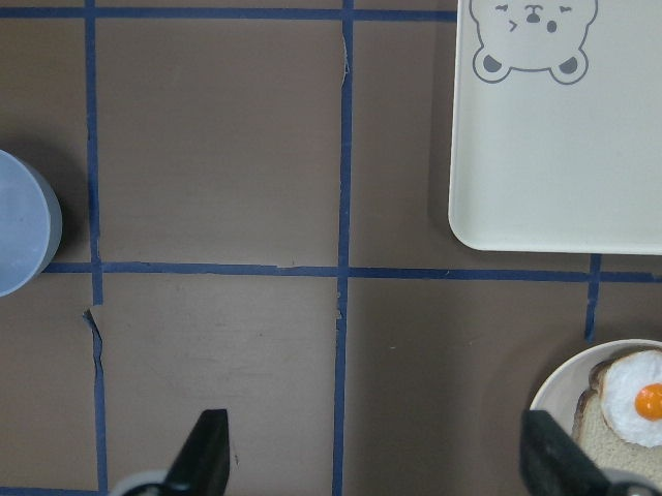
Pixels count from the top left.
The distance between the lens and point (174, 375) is 47.9 centimetres.
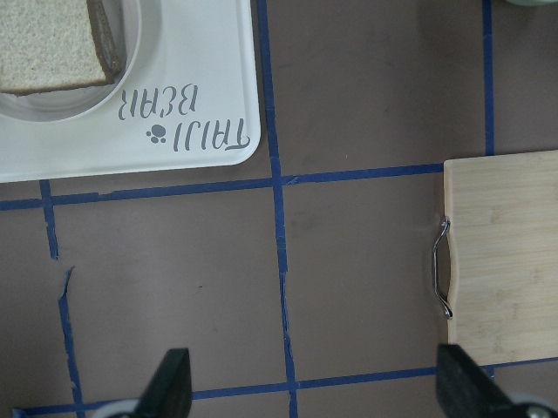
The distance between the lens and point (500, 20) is 42.8 centimetres.
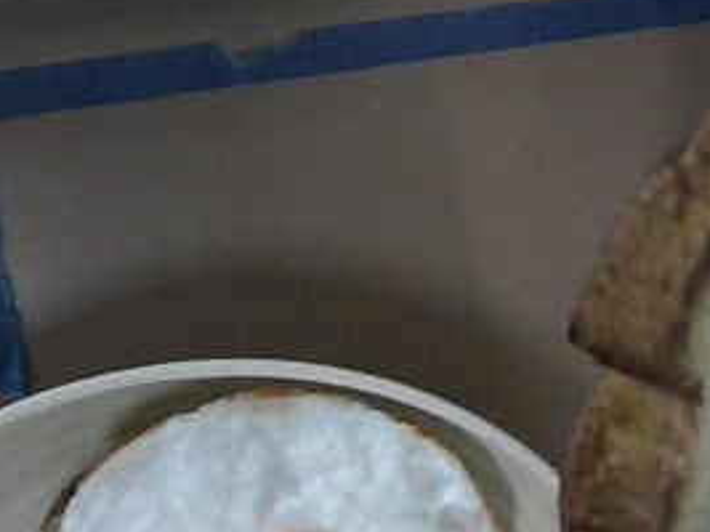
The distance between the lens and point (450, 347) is 28.6 centimetres.
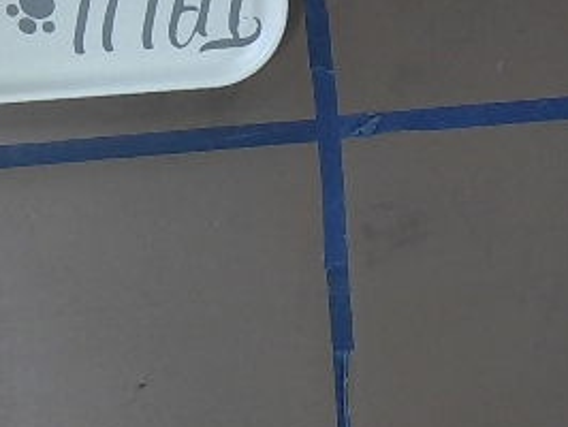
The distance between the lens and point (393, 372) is 45.4 centimetres.
